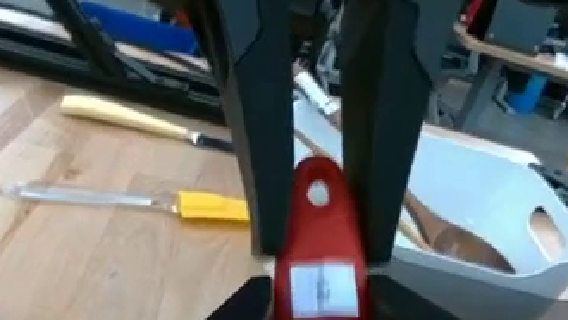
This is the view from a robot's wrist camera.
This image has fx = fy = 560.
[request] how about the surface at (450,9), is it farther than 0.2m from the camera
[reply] No
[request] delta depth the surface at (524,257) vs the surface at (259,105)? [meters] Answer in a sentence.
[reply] That's about 0.290m.
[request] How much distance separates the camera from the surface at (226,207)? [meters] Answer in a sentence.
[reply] The surface at (226,207) sits about 0.403m away.
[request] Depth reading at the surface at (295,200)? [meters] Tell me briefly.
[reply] Estimated at 0.112m.
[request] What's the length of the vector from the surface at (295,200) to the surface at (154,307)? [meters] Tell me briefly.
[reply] 0.215m
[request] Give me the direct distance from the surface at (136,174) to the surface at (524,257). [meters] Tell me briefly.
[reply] About 0.290m apart.
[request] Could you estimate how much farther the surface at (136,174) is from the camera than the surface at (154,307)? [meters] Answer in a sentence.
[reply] That's about 0.121m.
